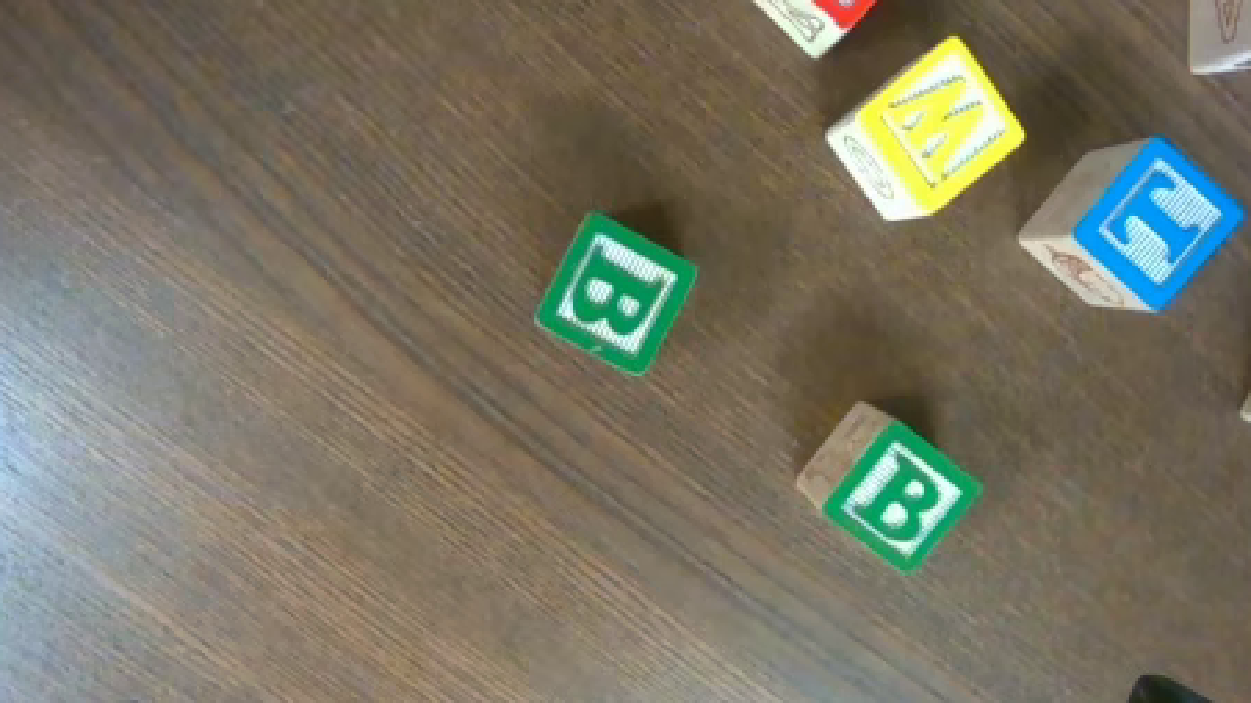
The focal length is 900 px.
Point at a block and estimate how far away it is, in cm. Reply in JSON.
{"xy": [1136, 220], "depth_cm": 21.3}
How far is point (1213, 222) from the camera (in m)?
0.213
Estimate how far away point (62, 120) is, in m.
0.238
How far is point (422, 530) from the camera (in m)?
0.258
